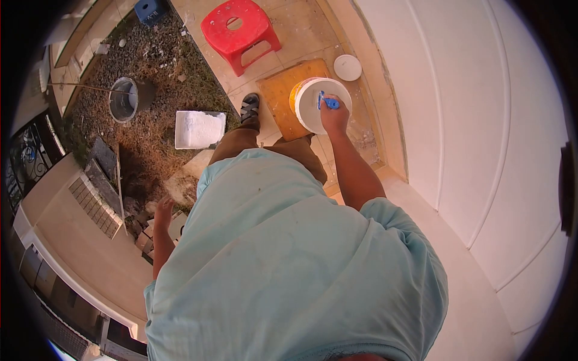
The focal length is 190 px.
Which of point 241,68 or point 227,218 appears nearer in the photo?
point 227,218

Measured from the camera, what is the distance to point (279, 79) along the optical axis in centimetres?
61.9

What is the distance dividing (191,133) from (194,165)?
0.265 meters

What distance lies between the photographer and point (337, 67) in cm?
94.7

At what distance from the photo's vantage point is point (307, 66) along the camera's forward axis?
1.956 feet

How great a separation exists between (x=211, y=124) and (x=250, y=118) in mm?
315

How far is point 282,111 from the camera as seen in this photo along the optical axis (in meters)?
0.688

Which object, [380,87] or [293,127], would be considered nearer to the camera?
[293,127]

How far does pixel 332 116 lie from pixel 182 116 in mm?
1100

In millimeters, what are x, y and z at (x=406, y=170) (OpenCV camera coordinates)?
(784, -119, 1075)

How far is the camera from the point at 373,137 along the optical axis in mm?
1278

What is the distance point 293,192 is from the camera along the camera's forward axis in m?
0.262

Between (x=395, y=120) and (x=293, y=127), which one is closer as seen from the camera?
(x=293, y=127)

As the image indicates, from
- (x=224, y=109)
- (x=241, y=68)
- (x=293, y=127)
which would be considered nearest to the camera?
(x=293, y=127)

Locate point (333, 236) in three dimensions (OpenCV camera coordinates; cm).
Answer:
(4.6, 5.1, 18.5)

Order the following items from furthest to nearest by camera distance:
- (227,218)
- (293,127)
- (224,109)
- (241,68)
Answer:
(224,109), (241,68), (293,127), (227,218)

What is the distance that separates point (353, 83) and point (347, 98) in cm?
68.1

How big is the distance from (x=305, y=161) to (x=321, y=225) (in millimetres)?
404

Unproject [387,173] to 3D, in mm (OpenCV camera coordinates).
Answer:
(758, -116, 1294)

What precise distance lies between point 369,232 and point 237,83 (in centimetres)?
110.6

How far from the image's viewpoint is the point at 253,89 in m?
0.997

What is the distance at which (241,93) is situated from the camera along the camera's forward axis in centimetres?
100.5

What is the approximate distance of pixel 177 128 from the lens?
105.4 cm
